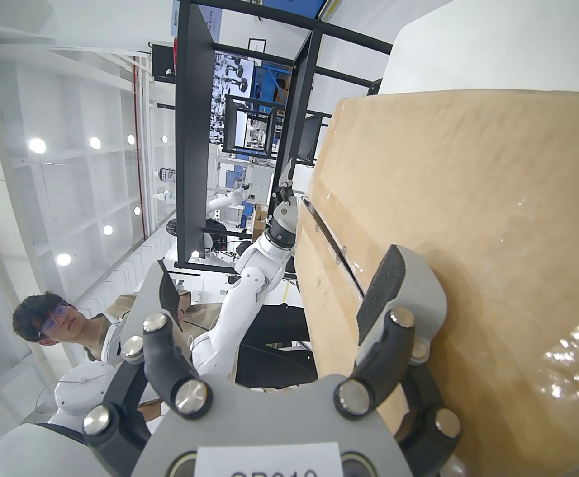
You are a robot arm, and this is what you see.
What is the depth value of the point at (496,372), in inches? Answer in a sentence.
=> The z-distance from the camera to the point at (496,372) is 2.8 inches.
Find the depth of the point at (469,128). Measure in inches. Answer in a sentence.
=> In camera coordinates, the point at (469,128) has a depth of 3.3 inches.
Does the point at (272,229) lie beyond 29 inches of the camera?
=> No.
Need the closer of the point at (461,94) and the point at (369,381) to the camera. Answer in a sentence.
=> Between the point at (461,94) and the point at (369,381), the one more in the foreground is the point at (369,381).
